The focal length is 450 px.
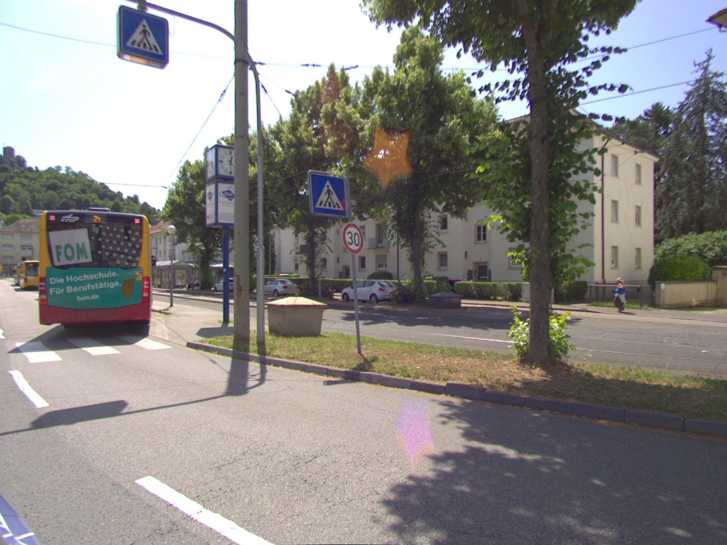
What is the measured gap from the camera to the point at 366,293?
26380 millimetres

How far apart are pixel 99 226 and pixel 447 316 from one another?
1335 cm

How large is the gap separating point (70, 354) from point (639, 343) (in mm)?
13176

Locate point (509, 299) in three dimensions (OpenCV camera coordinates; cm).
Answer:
(890, 163, 2804)

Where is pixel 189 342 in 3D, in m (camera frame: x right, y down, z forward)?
(-3.82, 1.50, 9.84)

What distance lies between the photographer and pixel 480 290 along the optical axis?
29.6 meters

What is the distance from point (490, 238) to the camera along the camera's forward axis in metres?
34.1

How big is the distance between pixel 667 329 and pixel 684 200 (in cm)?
3314

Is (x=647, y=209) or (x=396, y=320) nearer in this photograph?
(x=396, y=320)

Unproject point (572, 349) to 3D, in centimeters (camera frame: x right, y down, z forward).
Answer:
(311, 111, 688)

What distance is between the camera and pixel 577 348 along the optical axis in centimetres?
698

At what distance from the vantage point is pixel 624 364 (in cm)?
897

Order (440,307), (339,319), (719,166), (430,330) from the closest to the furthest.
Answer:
1. (430,330)
2. (339,319)
3. (440,307)
4. (719,166)

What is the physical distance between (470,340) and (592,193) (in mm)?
6226

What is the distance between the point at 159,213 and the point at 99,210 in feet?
130

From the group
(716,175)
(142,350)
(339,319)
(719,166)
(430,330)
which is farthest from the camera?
(716,175)

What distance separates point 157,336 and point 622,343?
1188 centimetres

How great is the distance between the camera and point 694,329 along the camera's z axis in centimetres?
1475

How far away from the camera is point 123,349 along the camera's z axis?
943 centimetres

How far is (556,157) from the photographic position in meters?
6.60

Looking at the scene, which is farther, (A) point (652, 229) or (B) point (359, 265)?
(B) point (359, 265)

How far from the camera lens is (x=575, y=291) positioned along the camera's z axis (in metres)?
26.5

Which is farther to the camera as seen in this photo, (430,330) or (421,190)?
(421,190)
